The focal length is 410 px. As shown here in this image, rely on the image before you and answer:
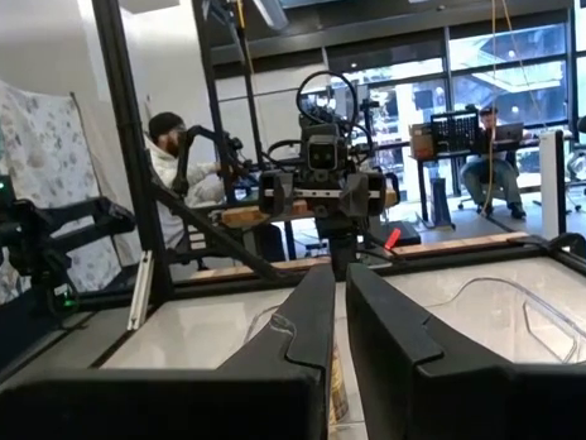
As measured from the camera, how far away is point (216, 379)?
0.036 m

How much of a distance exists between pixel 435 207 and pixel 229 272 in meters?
3.475

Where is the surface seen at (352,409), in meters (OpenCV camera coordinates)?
(0.060, 0.187, 0.408)

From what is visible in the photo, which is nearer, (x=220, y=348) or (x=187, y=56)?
(x=220, y=348)

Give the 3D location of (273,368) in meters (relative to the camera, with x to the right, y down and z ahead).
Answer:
(-0.003, 0.021, 0.058)

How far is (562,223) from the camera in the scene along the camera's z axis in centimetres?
325.9

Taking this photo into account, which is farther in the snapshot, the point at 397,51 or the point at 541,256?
the point at 397,51

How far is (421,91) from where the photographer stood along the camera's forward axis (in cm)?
417.4

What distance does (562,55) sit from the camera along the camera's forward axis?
4.006 meters

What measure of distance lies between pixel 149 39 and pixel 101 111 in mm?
760

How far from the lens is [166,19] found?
3.139 meters

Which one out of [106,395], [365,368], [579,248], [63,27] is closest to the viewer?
[106,395]

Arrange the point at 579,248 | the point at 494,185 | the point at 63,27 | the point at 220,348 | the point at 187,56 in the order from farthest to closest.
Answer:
the point at 494,185 → the point at 187,56 → the point at 63,27 → the point at 579,248 → the point at 220,348

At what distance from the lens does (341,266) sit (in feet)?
2.437

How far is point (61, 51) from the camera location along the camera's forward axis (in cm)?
277.2

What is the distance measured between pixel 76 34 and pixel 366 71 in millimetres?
2639

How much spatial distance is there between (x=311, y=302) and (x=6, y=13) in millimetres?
3556

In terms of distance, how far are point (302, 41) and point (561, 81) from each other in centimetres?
264.8

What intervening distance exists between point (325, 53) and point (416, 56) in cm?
92.4

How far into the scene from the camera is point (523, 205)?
12.909 ft

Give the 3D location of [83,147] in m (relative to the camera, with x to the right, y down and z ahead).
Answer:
(-1.353, -0.471, 2.715)

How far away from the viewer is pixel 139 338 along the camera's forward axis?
0.667 metres

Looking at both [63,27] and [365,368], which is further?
[63,27]
